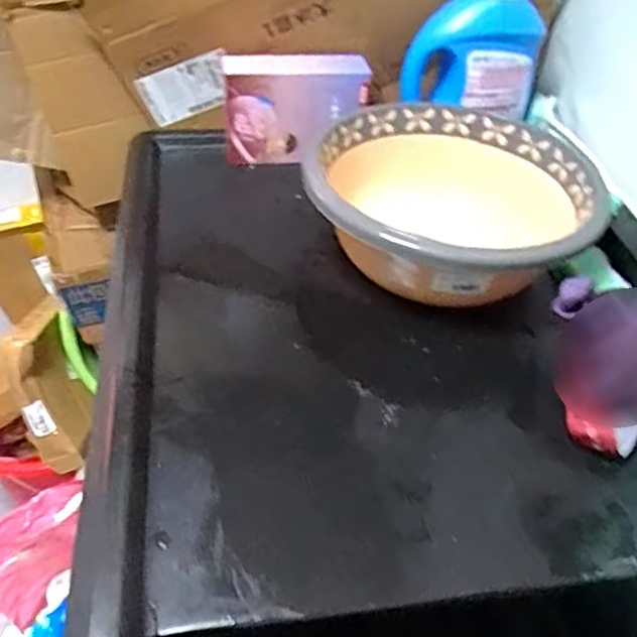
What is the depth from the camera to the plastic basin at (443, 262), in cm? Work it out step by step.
Opposite edges: (309, 199), (611, 199)
Real size across the view ≈ 34.2 cm
Size in pixels = 611 - 309 = 302 px
Focal length ≈ 640 px
Depth = focal length · real size / size in pixels = 640 · 34.2 / 302 = 72.5 cm
